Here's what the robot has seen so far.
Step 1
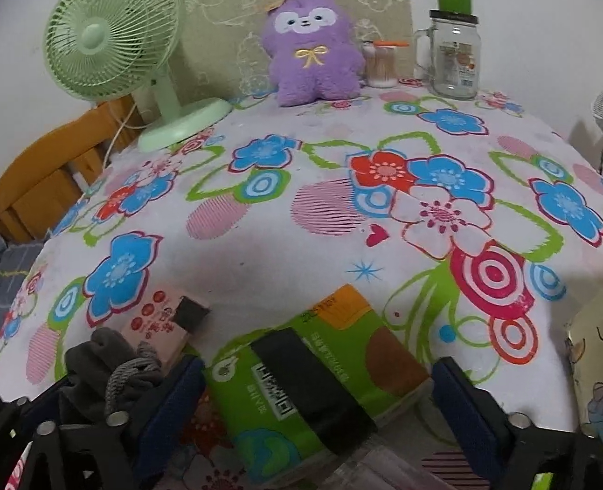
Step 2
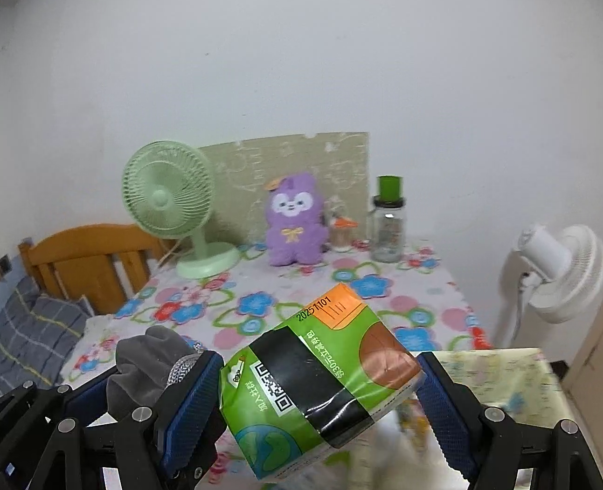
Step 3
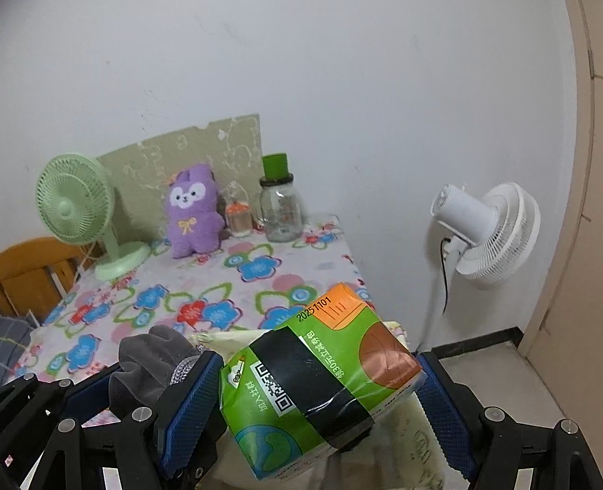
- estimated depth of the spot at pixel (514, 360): 38.8 inches.
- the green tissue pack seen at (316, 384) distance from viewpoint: 3.6 inches.
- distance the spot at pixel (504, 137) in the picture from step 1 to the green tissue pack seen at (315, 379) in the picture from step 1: 12.4 inches.
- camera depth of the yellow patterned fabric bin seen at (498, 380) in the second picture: 8.9 inches.
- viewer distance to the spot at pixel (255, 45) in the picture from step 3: 21.9 inches.
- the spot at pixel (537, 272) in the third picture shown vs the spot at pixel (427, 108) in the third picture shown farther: The spot at pixel (537, 272) in the third picture shown.
